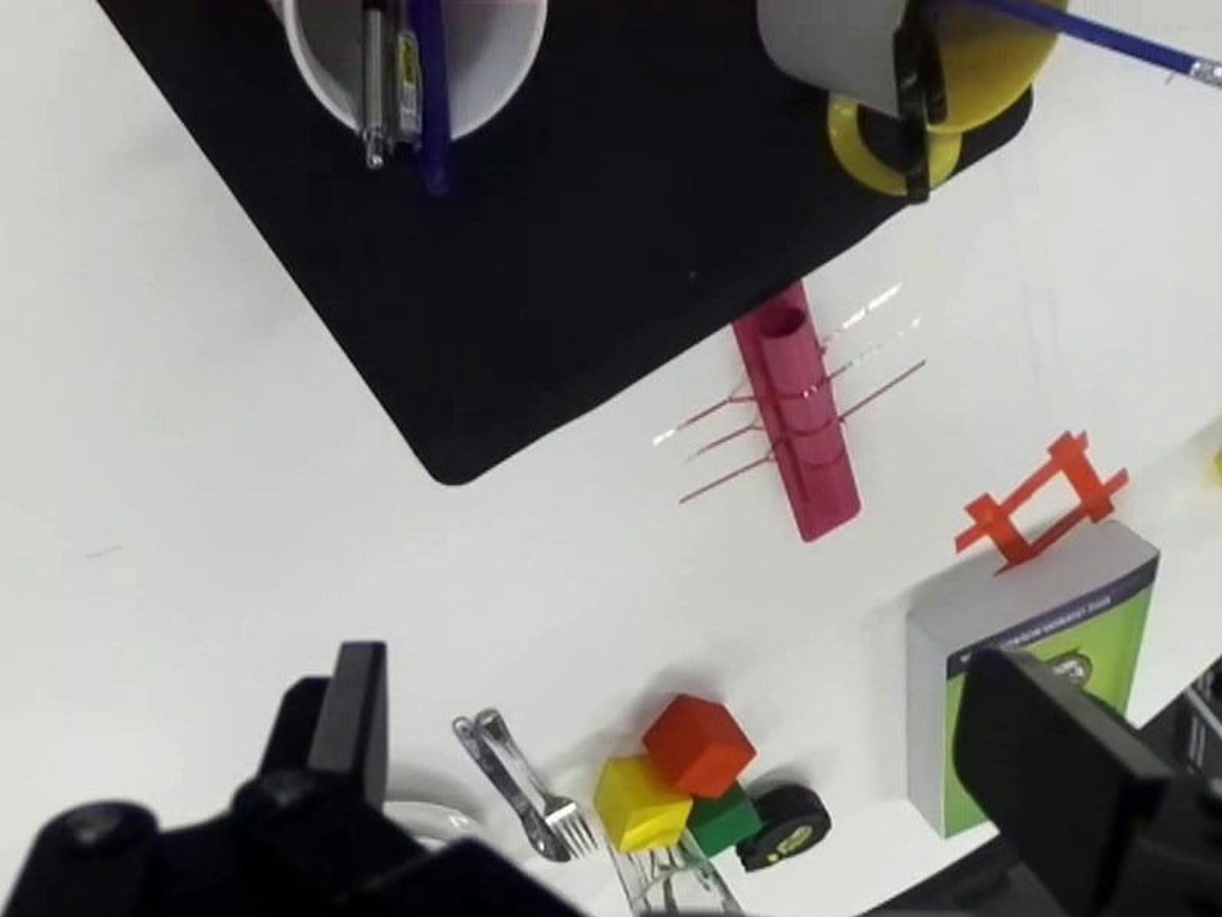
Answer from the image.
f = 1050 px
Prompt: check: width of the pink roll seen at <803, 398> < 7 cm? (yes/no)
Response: Yes

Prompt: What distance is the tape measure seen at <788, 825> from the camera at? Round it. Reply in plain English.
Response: Measured from the camera, the tape measure seen at <788, 825> is 85 cm away.

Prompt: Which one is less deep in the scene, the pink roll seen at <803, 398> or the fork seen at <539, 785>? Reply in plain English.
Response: The nearer to the camera, of the pink roll seen at <803, 398> and the fork seen at <539, 785>, is the pink roll.

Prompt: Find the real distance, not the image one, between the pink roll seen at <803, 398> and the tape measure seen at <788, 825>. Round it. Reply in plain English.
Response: The straight-line distance between the pink roll seen at <803, 398> and the tape measure seen at <788, 825> is 41 cm.

